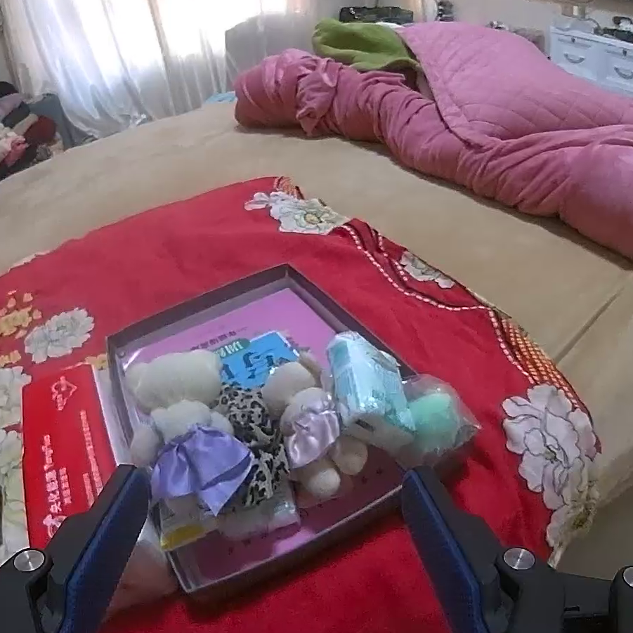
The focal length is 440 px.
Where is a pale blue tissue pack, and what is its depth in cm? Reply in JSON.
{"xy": [371, 401], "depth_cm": 24.9}
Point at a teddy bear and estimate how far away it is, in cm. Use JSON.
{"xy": [324, 454], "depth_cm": 26.3}
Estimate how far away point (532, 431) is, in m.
0.298
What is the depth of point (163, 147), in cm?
118.7
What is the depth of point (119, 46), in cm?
202.3
